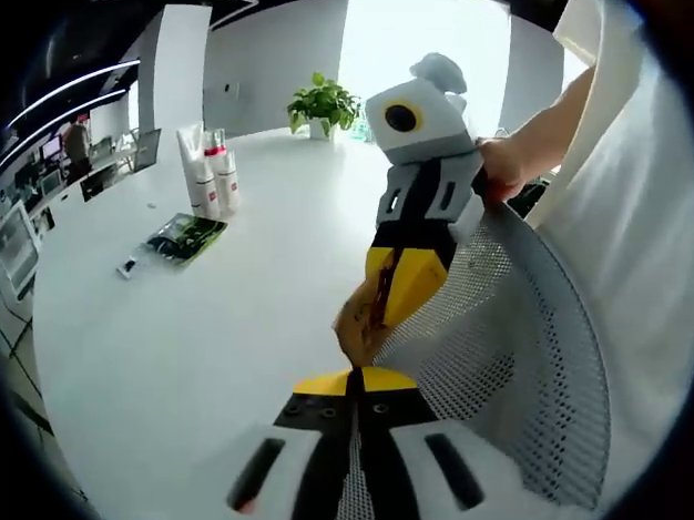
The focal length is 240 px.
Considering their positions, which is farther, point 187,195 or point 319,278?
point 187,195

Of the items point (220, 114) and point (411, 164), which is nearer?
point (411, 164)

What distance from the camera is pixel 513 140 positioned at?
15.4 cm

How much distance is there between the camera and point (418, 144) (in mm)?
145

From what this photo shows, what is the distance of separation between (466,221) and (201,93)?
3.29 m

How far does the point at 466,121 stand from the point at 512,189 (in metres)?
0.10

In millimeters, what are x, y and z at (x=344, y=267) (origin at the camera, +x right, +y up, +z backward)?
(-4, -10, -313)

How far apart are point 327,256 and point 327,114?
0.92 m

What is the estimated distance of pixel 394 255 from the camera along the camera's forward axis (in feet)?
0.46

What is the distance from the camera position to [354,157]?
811 mm

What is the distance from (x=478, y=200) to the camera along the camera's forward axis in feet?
0.41

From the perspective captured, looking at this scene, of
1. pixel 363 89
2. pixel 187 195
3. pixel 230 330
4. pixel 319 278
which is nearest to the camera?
pixel 230 330

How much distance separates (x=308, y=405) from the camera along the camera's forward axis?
7.3 cm

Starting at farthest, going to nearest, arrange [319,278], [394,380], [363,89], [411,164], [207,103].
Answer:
[207,103], [363,89], [319,278], [411,164], [394,380]

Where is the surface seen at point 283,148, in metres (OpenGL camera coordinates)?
(-0.272, 0.476, -0.890)

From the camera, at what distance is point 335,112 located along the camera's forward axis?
36.75 inches

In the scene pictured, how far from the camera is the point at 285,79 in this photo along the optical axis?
2112 mm

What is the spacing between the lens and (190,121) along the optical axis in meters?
1.98

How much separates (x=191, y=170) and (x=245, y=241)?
0.17 m

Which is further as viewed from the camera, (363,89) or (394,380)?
(363,89)

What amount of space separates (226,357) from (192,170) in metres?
0.31

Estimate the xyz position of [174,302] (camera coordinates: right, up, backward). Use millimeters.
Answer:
(-214, -52, -229)

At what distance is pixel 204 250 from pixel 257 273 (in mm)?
111
